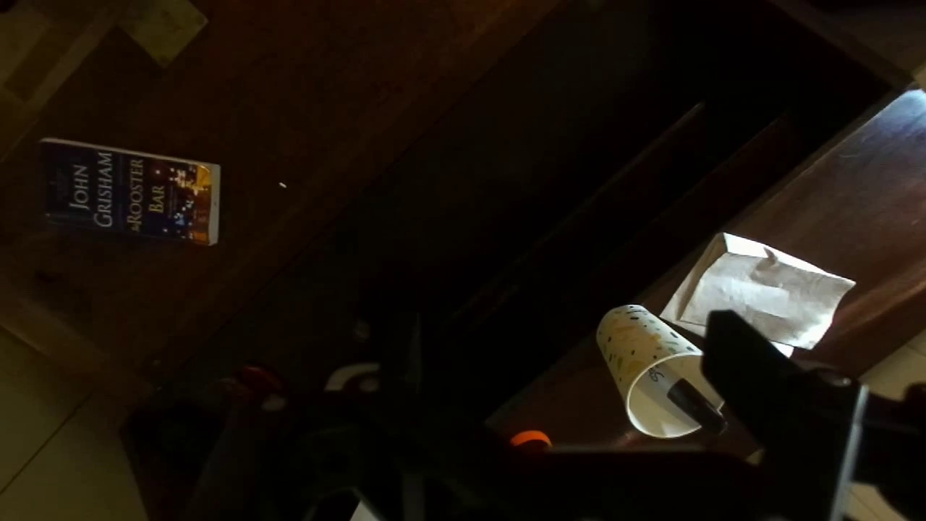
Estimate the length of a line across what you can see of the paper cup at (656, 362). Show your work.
True span ≈ 12.6 cm
Endpoints: (631, 304), (686, 433)
Span in pixels = √((686 - 631)² + (433 - 304)²) = 140 px
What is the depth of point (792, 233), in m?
0.51
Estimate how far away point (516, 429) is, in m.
0.57
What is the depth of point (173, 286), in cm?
72.5
